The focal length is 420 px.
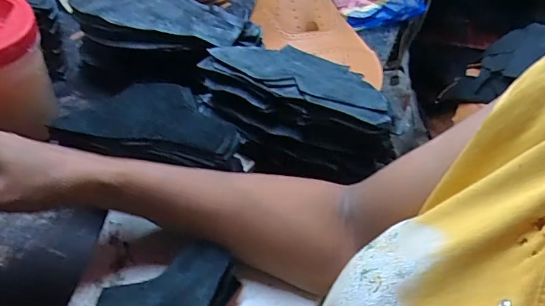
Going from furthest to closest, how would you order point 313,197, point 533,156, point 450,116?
1. point 450,116
2. point 313,197
3. point 533,156

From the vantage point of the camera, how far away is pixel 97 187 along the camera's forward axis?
317 millimetres

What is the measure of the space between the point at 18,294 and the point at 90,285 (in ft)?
0.23

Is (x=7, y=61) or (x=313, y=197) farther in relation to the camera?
(x=7, y=61)

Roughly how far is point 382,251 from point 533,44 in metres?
0.98

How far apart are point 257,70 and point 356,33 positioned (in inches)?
13.28

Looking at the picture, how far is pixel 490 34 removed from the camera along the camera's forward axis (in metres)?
1.68

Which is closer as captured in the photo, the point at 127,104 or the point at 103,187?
the point at 103,187

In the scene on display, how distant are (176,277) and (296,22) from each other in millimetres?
470

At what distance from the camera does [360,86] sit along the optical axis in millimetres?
434

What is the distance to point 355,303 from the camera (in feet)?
0.71

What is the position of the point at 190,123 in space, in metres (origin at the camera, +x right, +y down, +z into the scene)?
(-0.075, -0.027, 0.387)

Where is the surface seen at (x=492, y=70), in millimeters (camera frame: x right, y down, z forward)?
(512, -191, 975)

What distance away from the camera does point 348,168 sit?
41.9 cm

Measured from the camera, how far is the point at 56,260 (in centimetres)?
38.6

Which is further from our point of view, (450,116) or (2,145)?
(450,116)

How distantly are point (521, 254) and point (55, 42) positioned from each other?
23.12 inches

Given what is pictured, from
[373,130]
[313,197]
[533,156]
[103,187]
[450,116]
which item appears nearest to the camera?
[533,156]

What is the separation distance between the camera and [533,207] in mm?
177

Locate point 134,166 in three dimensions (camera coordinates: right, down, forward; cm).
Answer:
(-11.0, 1.1, 33.7)

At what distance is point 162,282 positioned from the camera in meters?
0.32

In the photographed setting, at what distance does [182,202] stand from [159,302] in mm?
76

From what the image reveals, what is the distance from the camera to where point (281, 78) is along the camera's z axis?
1.430 feet
